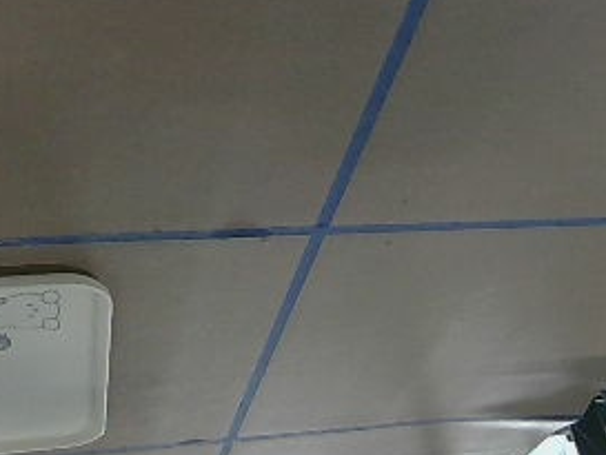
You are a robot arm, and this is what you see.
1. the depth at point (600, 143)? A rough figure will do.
67 cm
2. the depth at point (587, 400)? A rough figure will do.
111 cm
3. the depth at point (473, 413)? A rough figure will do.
109 cm
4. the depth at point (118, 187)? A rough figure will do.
62 cm
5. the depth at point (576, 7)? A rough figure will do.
55 cm
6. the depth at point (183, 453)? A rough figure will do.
104 cm
